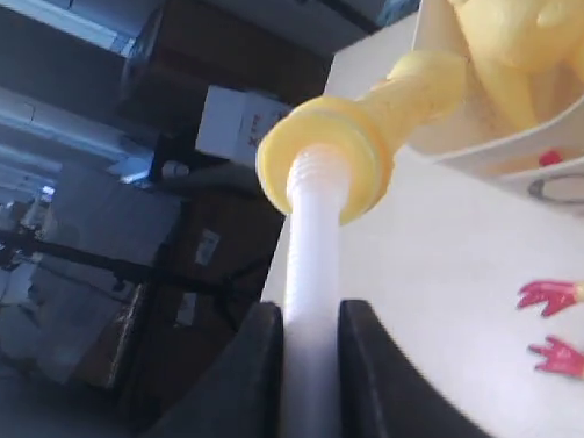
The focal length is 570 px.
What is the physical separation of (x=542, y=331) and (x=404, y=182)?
249 millimetres

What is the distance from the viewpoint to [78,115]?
2201mm

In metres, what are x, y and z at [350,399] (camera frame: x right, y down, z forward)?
(0.009, 0.028, 0.091)

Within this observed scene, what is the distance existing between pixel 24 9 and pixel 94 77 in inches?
12.67

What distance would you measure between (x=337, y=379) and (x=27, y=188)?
303.6cm

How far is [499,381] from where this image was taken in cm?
45.4

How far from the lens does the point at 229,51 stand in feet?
6.069

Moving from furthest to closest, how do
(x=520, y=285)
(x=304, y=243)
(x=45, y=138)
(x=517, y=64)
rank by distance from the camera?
(x=45, y=138) > (x=520, y=285) > (x=517, y=64) > (x=304, y=243)

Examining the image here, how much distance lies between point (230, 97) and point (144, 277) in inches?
24.45

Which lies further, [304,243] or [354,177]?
[354,177]

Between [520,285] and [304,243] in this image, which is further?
[520,285]

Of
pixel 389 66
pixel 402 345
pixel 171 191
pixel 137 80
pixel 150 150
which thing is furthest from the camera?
pixel 150 150

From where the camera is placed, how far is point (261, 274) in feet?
6.331

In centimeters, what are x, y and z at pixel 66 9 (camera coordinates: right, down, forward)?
(-81.0, -75.3, 206.7)

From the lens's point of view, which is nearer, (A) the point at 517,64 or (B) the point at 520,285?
(A) the point at 517,64

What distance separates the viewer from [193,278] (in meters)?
1.938

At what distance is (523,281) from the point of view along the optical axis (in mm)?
461

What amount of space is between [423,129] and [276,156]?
26.0 centimetres

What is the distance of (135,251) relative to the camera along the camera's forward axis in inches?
78.73

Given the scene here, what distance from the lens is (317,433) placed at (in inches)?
3.67

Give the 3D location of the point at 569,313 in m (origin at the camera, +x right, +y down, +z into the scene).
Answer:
(0.202, 0.068, 0.418)

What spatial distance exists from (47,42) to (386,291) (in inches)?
77.37

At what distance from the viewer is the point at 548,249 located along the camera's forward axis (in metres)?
0.449
